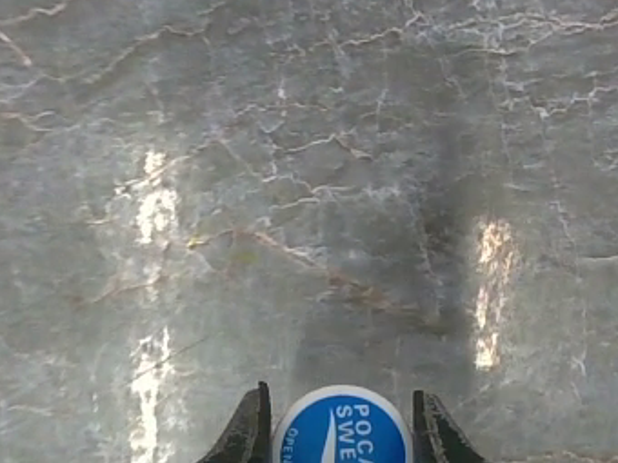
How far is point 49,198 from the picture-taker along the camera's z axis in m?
0.17

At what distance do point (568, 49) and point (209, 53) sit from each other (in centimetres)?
7.7

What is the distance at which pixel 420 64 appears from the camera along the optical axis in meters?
0.16

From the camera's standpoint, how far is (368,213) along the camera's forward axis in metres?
0.16

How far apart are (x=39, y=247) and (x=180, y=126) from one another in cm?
4.5

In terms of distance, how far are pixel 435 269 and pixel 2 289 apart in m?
0.10

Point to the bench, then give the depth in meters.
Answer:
[509, 147], 0.156 meters

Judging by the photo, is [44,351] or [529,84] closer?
[529,84]

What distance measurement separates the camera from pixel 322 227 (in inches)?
6.43

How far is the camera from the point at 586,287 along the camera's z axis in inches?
6.20

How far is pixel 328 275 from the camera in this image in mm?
164

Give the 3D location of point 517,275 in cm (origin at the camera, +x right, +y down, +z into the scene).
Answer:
(4.7, 1.0, 15.9)

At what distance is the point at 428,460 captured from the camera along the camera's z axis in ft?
0.34

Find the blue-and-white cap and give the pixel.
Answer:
(342,460)

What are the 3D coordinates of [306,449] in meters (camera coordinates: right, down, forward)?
(0.000, 0.042, 0.134)

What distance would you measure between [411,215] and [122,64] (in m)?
0.07

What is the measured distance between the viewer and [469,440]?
0.540 feet
